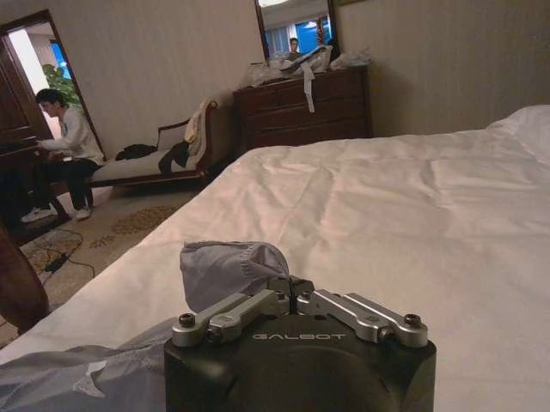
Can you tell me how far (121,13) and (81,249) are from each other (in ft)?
8.55

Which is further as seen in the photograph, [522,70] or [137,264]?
[522,70]

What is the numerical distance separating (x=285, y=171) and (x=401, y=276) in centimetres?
77.9

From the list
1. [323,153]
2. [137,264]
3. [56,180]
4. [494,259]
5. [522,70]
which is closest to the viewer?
[494,259]

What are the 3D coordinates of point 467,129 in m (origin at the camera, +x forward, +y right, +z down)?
(3.105, 1.838, -0.740)

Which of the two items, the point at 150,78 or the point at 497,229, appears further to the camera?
the point at 150,78

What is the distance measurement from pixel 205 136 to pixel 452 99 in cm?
228.3

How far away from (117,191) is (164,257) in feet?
12.59

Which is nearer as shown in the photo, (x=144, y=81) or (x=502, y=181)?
(x=502, y=181)

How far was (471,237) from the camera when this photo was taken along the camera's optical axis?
0.62 metres

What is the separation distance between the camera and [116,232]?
2864 mm

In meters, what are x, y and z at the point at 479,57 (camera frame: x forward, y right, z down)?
(2.877, 1.811, -1.313)

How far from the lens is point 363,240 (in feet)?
2.21

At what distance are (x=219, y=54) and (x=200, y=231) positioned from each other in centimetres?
309.3

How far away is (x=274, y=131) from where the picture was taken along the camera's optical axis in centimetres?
311.4

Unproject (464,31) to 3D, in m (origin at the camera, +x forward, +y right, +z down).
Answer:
(2.835, 1.652, -1.514)

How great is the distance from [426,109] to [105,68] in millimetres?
3560

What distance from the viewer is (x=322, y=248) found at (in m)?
0.69

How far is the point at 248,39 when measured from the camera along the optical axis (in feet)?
10.92

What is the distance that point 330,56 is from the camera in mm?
2882

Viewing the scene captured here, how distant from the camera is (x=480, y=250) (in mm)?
571

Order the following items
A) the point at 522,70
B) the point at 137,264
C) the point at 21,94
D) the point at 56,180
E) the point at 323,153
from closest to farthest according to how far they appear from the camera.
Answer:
the point at 137,264
the point at 323,153
the point at 522,70
the point at 56,180
the point at 21,94

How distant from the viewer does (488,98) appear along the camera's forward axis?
2979 mm
